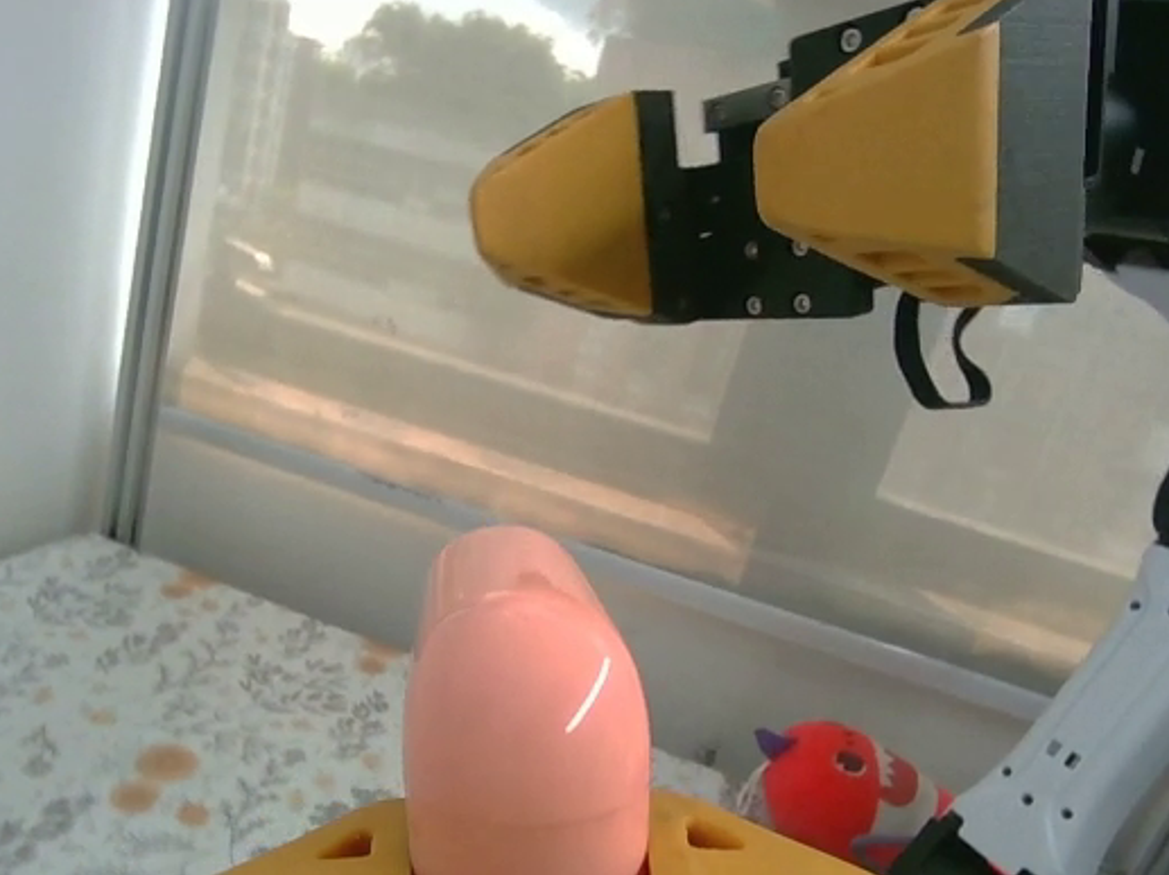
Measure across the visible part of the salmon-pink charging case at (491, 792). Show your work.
True span ≈ 2.0 cm
Endpoints: (408, 792), (647, 792)
Span in the image = 647 - 408 = 239 px
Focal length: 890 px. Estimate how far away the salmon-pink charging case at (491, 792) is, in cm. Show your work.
Depth = focal length * true span / span in the image = 890 * 2.0 / 239 = 7.4 cm
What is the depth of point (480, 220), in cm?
21.2
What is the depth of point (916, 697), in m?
0.827
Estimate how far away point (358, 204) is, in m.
0.828
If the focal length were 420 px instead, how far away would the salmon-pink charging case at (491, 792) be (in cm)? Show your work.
Depth = focal length * true span / span in the image = 420 * 2.0 / 239 = 3.5 cm
